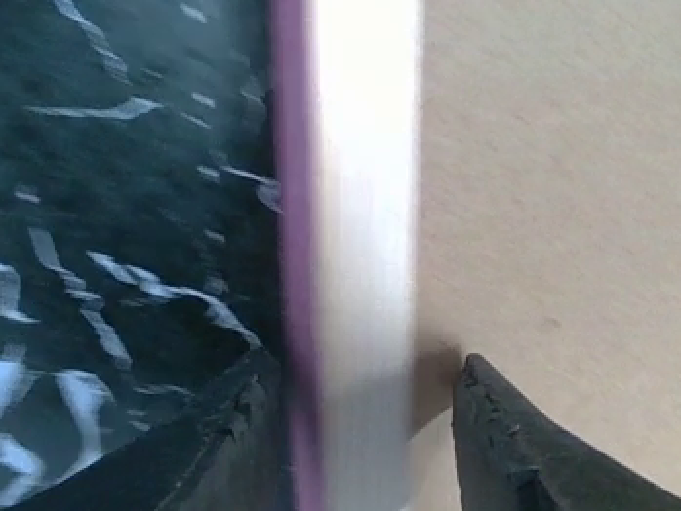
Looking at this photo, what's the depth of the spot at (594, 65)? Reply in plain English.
The spot at (594, 65) sits about 0.141 m away.
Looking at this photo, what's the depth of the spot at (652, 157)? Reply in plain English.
The spot at (652, 157) sits about 0.151 m away.
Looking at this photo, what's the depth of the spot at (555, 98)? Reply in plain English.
The spot at (555, 98) sits about 0.141 m away.
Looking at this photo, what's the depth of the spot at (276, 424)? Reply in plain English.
The spot at (276, 424) sits about 0.147 m away.
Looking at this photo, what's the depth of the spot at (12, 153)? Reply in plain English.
The spot at (12, 153) sits about 0.123 m away.
